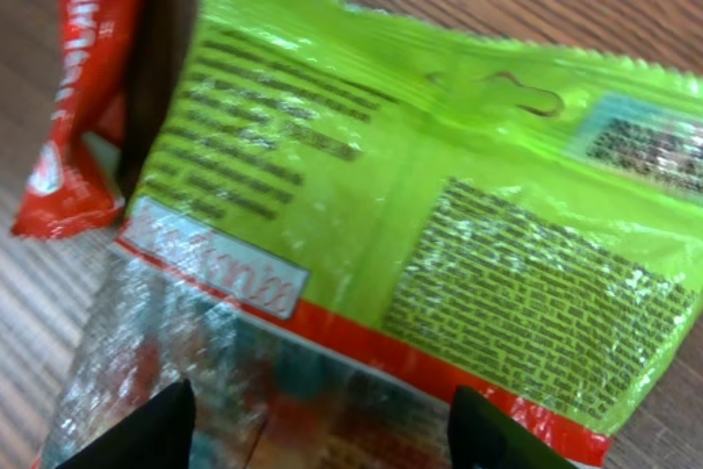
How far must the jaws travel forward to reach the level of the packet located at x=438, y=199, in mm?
25 millimetres

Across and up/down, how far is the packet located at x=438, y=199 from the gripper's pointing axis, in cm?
2.7 centimetres right, 3.8 centimetres up

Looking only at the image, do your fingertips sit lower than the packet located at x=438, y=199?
yes

